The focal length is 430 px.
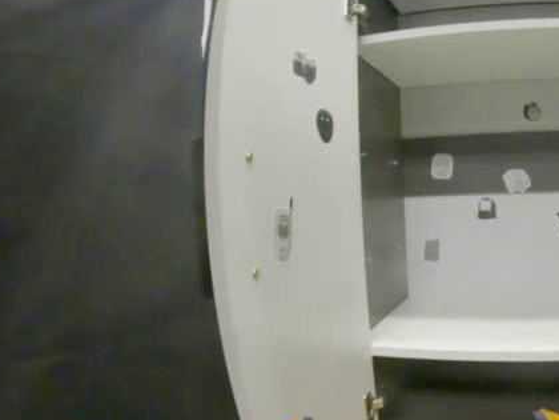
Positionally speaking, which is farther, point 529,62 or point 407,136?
point 407,136

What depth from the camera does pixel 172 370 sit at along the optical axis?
1.025 metres

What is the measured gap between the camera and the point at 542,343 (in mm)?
408

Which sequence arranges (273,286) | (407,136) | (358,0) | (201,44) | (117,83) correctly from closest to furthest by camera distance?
(273,286), (358,0), (407,136), (117,83), (201,44)

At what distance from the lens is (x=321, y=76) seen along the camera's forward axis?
411mm

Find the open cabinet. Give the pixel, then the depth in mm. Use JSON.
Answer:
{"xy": [539, 148], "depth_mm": 596}

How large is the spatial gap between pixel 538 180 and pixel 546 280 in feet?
0.644

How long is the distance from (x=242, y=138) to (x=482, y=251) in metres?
0.522

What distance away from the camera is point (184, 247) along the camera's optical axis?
109.4 centimetres

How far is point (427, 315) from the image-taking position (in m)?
0.612

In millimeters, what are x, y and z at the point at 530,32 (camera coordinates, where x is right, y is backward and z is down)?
(281, -408, -255)

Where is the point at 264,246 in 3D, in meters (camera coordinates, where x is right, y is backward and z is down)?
(-0.012, -0.329, 0.031)

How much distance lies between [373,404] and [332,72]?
17.89 inches

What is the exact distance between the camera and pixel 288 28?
14.06 inches

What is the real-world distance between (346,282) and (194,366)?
78.7 centimetres

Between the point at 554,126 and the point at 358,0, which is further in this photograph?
the point at 554,126

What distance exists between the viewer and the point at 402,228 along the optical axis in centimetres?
70.2

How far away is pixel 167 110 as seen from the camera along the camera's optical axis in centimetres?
107.0
